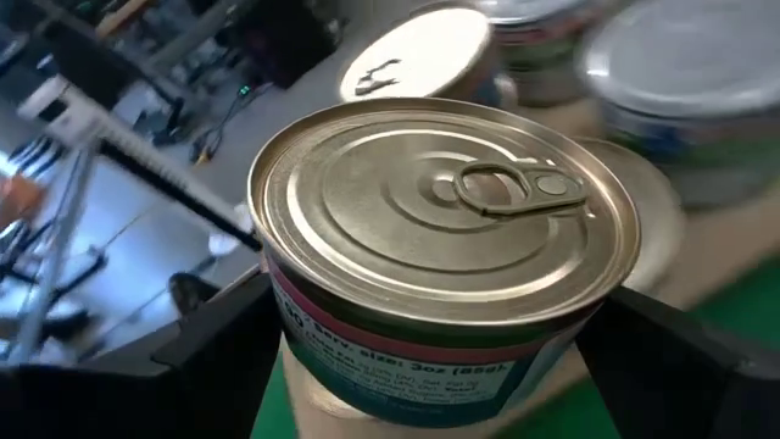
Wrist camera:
[request] Operator question: how far should I jog the arm left/right and up/down to center on the gold-lidded can seen at column 445, row 232?
[reply] Right by 0.001 metres and up by 0.026 metres
